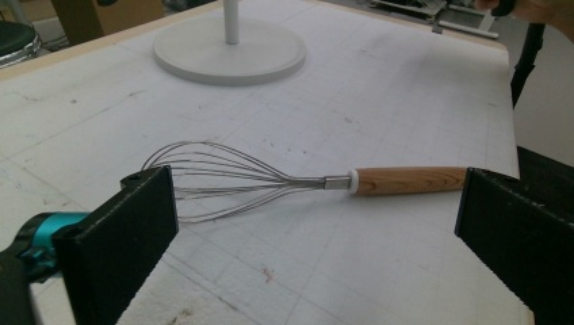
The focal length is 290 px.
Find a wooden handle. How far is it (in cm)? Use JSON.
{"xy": [401, 179], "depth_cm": 22.5}
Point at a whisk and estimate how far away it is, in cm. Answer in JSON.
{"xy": [222, 172], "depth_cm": 23.7}
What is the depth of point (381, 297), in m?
0.171
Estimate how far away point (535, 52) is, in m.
0.429
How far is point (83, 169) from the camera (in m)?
0.227
